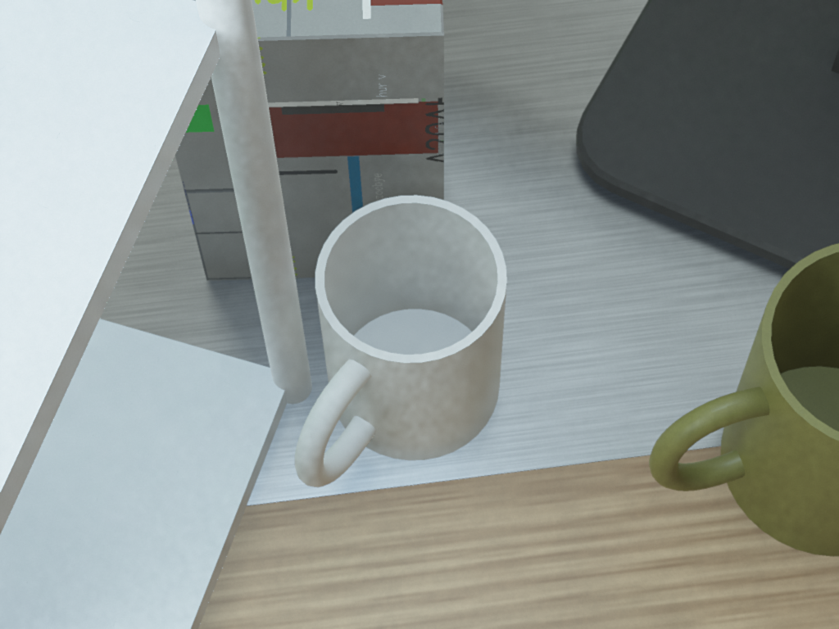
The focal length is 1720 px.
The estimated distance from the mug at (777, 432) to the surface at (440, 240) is 13.8 centimeters.
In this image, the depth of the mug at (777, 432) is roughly 56.7 centimeters.
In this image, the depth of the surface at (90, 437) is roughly 63.5 centimeters.
